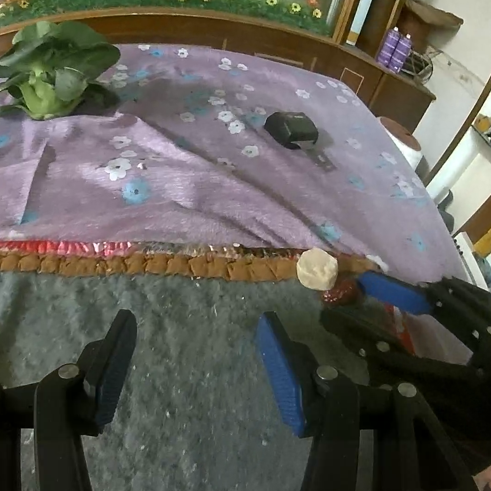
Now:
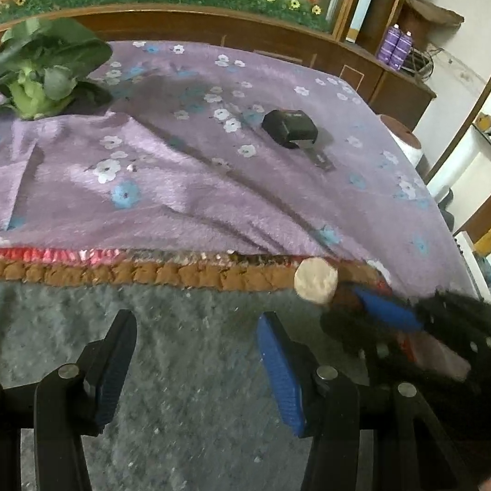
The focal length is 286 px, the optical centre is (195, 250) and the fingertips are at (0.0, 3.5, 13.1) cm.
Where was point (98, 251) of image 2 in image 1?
[111, 244]
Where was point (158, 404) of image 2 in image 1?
[169, 389]
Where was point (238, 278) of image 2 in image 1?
[244, 269]
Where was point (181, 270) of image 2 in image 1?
[191, 261]
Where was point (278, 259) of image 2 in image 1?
[282, 252]
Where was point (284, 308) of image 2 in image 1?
[287, 301]
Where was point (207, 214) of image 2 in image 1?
[214, 210]
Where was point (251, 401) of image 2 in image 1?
[258, 385]
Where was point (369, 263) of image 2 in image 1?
[368, 257]
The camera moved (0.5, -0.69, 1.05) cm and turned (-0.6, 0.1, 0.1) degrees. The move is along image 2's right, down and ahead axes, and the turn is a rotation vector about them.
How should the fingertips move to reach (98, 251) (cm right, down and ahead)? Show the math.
In image 1: (111, 244)
Lens distortion: too large to triangulate
Estimated depth ≈ 17.4 cm
Right of the camera ≈ -6.2 cm
Down from the camera ≈ 0.1 cm
From the fingertips = (right, down, depth) - fingertips = (-6.2, 0.1, 17.4) - (0.0, 3.5, 13.1) = (-6.2, -3.4, 4.3) cm
If I closed now, would that point be between the fingertips? no
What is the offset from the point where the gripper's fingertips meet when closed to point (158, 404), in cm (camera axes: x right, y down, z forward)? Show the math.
In image 1: (169, 389)
Lens distortion: too large to triangulate
Estimated depth ≈ 13.5 cm
Right of the camera ≈ -2.0 cm
Down from the camera ≈ 8.2 cm
From the fingertips = (right, down, depth) - fingertips = (-2.0, 8.2, 13.5) - (0.0, 3.5, 13.1) = (-2.0, 4.7, 0.4) cm
If I closed now, would that point be between the fingertips? no
